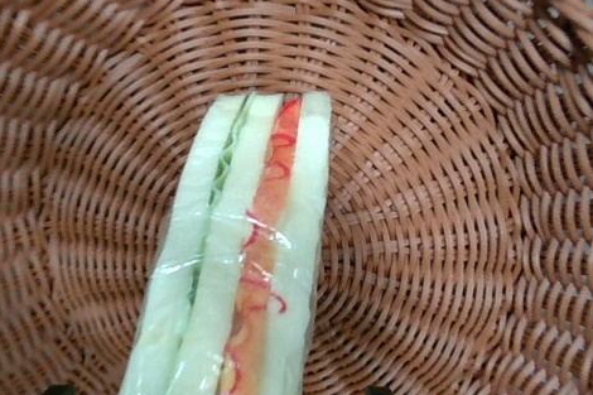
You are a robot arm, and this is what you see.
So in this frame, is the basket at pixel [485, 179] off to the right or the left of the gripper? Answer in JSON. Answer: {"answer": "right"}
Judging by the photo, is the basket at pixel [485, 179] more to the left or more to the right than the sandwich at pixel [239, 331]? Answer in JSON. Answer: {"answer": "right"}
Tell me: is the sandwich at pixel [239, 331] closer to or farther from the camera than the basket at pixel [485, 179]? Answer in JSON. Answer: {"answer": "closer"}
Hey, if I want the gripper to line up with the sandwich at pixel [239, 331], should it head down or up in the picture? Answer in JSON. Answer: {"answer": "up"}
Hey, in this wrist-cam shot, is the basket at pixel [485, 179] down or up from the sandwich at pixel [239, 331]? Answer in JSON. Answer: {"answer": "up"}
